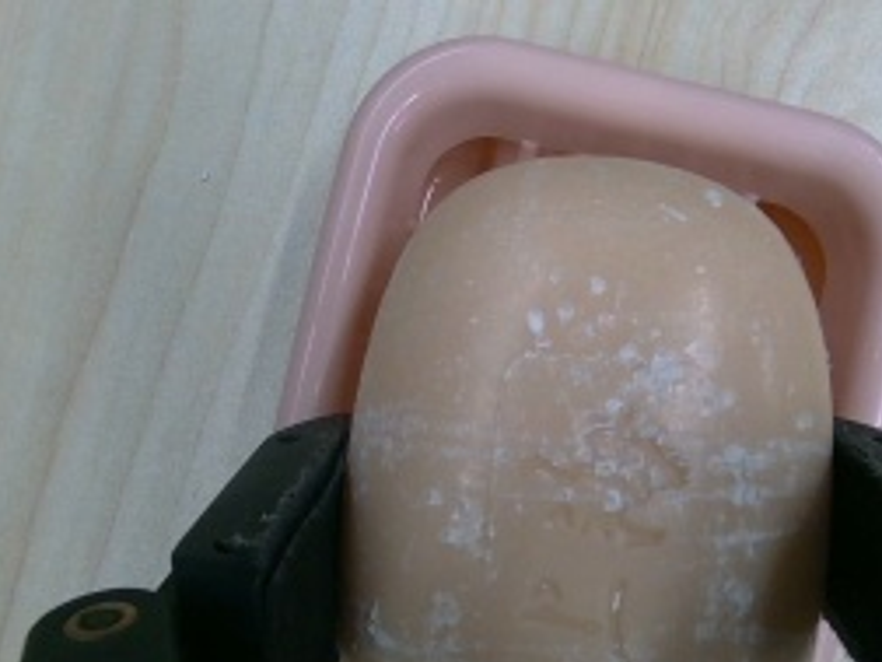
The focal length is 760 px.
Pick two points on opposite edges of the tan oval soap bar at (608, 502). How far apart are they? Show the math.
Physical size ≈ 5.2 cm
Endpoints: (353, 491), (825, 513)
Size in pixels = sqrt((825 - 353)^2 + (513 - 491)^2) = 473 px
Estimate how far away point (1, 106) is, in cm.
14.0
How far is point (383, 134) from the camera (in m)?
0.114
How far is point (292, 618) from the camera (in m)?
0.073
